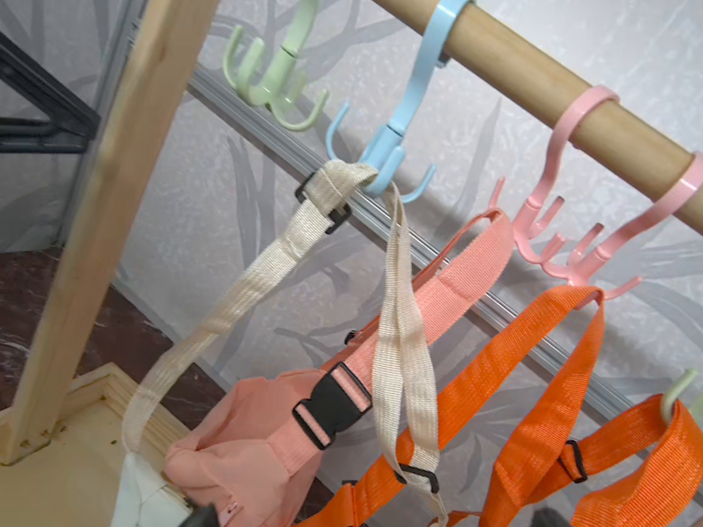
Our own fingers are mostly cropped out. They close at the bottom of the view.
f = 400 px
### Looking down the gripper's axis, how far ahead of the tips is the blue hook? Round it.
Looks like 0.23 m.

### Vertical misalignment, gripper frame, to the cream strap at pixel (x=338, y=178): how much and which way? Round it.
Around 0.03 m up, I think.

### quick one: wrist camera frame, up or down for the fingers to point at the blue hook
Camera frame says up.

